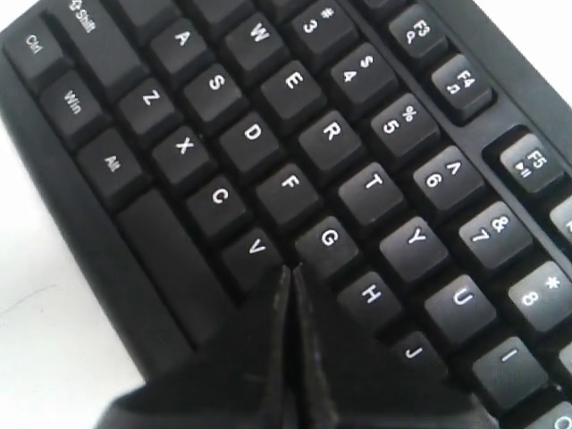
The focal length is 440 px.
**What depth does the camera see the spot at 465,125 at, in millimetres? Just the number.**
124

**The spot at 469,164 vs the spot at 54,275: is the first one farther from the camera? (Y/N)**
N

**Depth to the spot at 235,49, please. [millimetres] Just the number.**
134

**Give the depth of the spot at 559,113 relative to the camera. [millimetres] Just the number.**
122

